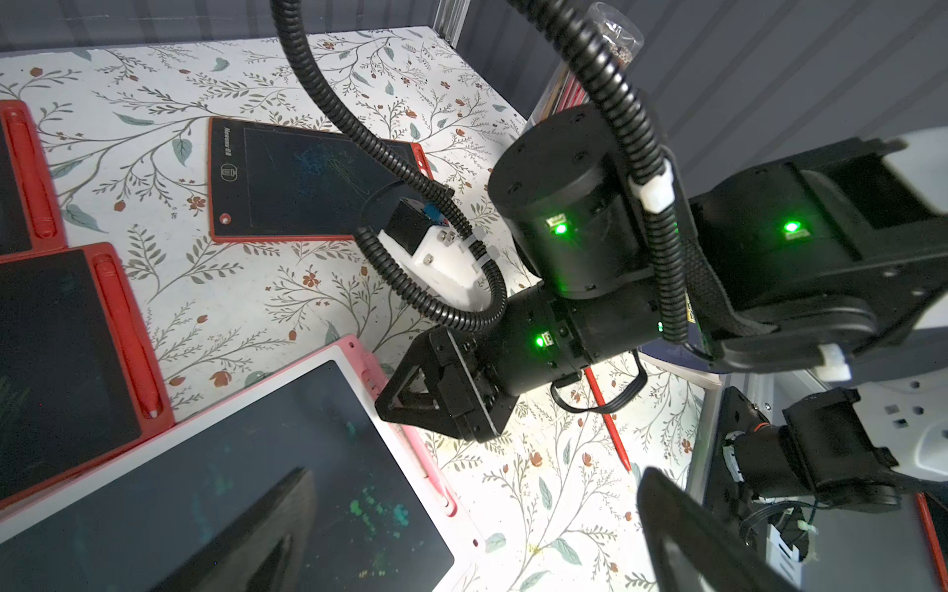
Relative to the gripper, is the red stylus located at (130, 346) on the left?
Yes.
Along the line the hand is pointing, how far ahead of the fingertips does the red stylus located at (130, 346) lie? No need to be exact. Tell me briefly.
5 in.
